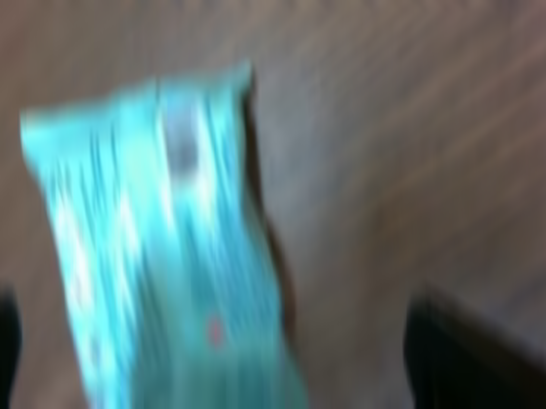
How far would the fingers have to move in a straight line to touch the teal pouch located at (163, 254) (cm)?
The fingertips are 5.7cm from the teal pouch located at (163, 254).
